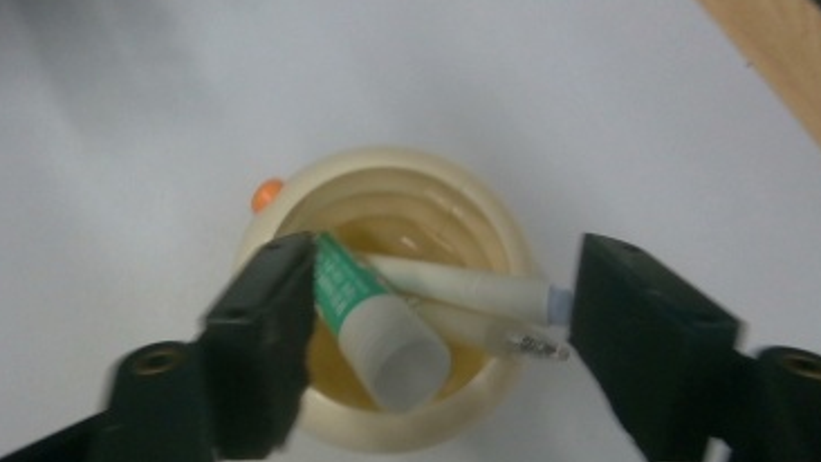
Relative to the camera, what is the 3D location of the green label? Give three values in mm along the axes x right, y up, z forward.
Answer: (-16, -12, 155)
